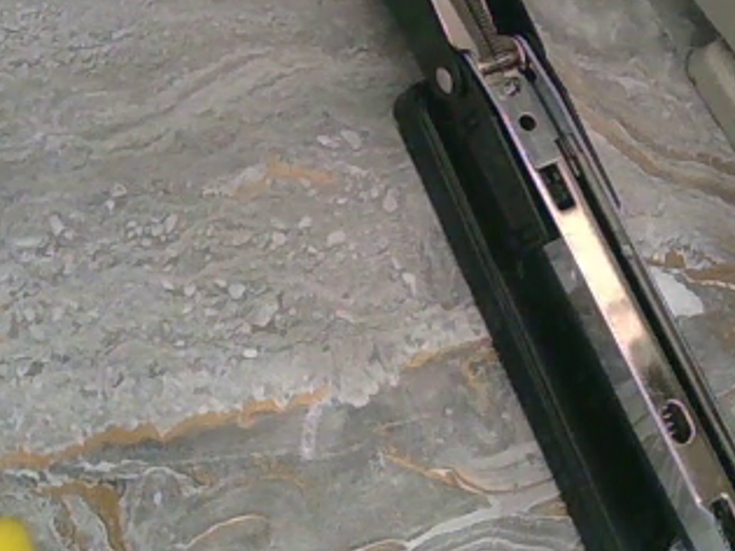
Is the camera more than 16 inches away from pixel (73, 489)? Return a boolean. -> False
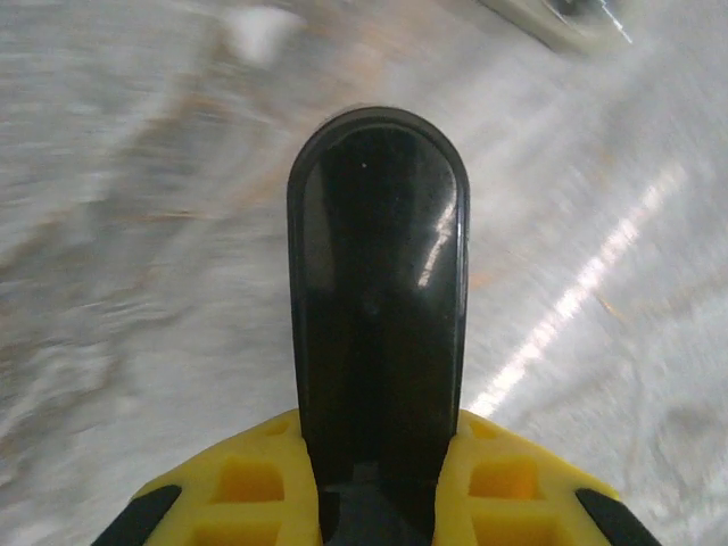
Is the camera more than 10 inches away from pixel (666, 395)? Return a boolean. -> False
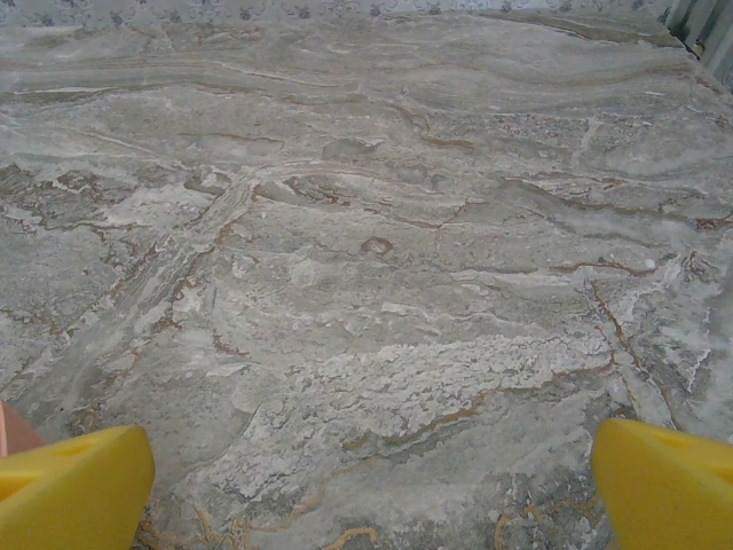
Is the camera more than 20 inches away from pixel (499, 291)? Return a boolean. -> False
